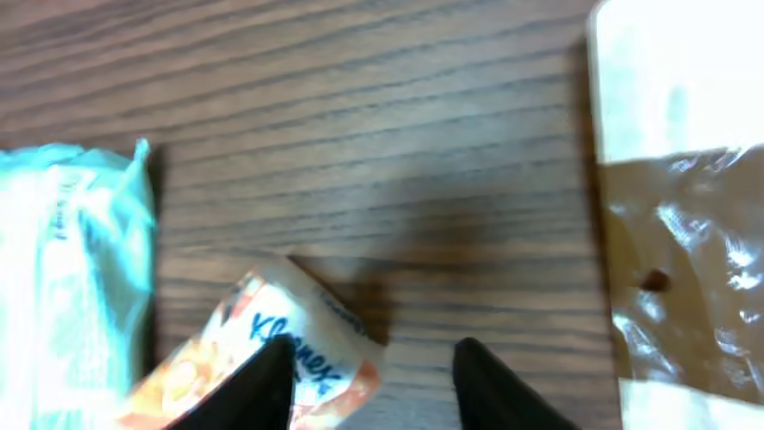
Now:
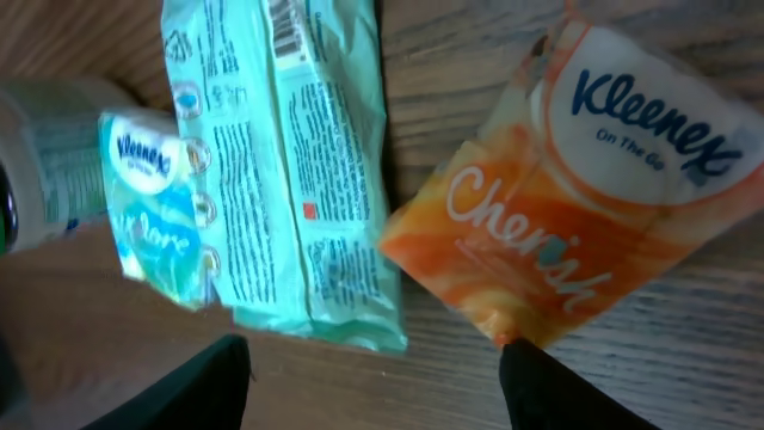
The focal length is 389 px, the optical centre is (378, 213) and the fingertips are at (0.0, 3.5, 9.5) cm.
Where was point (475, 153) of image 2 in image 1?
[191, 353]
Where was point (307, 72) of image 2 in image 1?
[72, 263]
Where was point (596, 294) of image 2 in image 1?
out of view
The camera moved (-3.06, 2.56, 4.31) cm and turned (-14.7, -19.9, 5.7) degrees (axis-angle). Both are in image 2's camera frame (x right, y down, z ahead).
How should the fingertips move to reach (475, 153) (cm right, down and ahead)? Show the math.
Match in image 1: (191, 353)
Lens distortion: small
Corrected for the turn = (191, 353) rotated by (14.7, 19.9, -5.7) degrees = (353, 249)
Shift in x = 353 - 475 = -122 px
Pixels from centre = 353 - 378 = -25 px
Depth = (focal length * move right - pixels from centre * move ahead) / shift = (389 * (-3.06) - (-25) * 4.31) / (-122) = (-1190.34 - (-107.75)) / (-122) = -1082.59 / (-122) = 8.9 cm
Right of the camera = (x - centre x) * depth / focal length = (475 - 378) * 8.9 / 389 = 2.2 cm
Down from the camera = (y - centre y) * depth / focal length = (153 - 213) * 8.9 / 389 = -1.4 cm
From the fingertips = (right, down, depth) - fingertips = (2.2, -1.4, 8.9) - (0.0, 3.5, 9.5) = (2.2, -4.9, -0.6) cm
Between the fingers? no
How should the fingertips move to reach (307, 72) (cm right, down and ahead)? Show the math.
Match in image 1: (72, 263)
Lens distortion: small
Corrected for the turn = (72, 263) rotated by (14.7, 19.9, -5.7) degrees = (251, 181)
Shift in y = 181 - 72 = 109 px
Pixels from centre = 181 - 213 = -32 px
Depth = (focal length * move down - pixels from centre * move ahead) / shift = (389 * 2.56 - (-32) * 4.31) / 109 = (995.84 - (-137.92)) / 109 = 1133.76 / 109 = 10.4 cm
Right of the camera = (x - centre x) * depth / focal length = (307 - 378) * 10.4 / 389 = -1.9 cm
Down from the camera = (y - centre y) * depth / focal length = (72 - 213) * 10.4 / 389 = -3.8 cm
From the fingertips = (right, down, depth) - fingertips = (-1.9, -3.8, 10.4) - (0.0, 3.5, 9.5) = (-1.9, -7.3, 0.9) cm
Between the fingers? no
